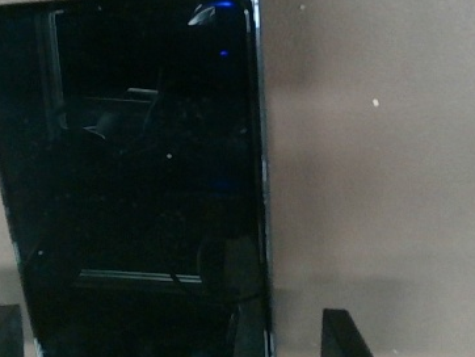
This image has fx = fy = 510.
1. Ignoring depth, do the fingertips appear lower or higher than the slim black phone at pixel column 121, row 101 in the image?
lower
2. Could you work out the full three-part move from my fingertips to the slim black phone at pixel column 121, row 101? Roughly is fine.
left by 1 cm, up by 7 cm, back by 3 cm
